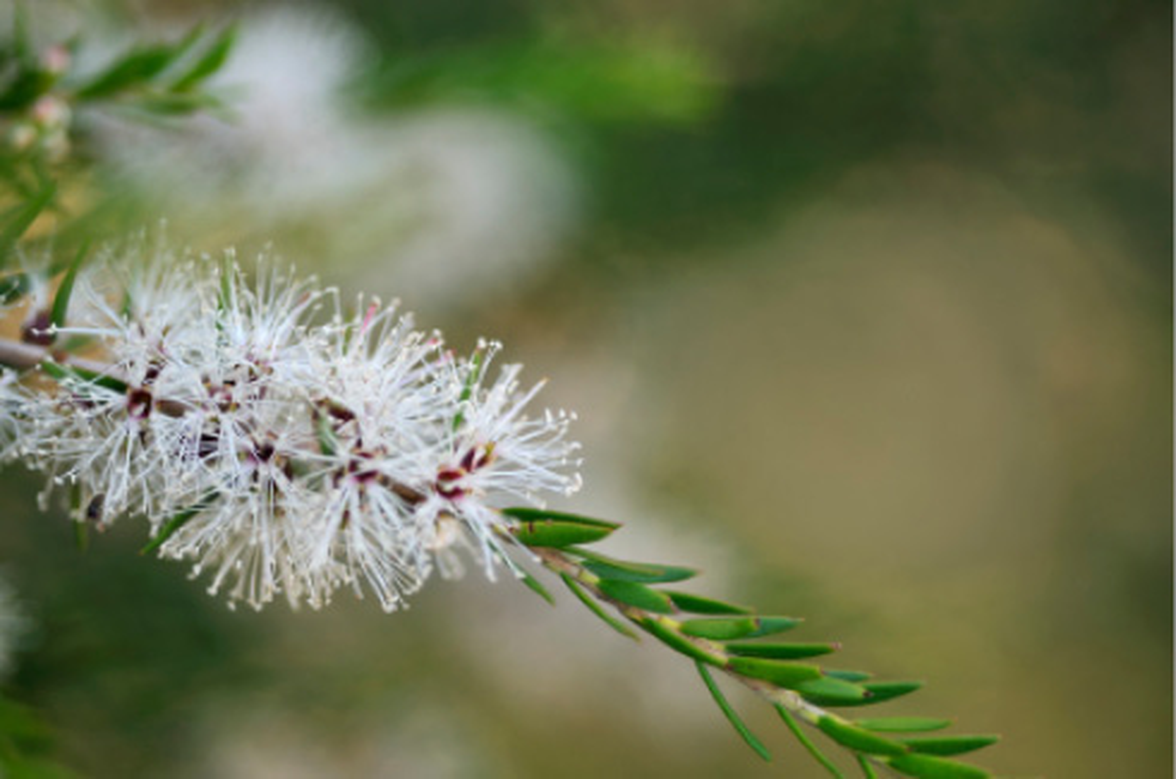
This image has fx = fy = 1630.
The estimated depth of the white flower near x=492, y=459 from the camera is 150 mm.
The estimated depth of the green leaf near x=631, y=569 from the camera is 136 mm.
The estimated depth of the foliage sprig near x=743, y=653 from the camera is 136 mm.
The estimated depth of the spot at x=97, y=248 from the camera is 157 mm.
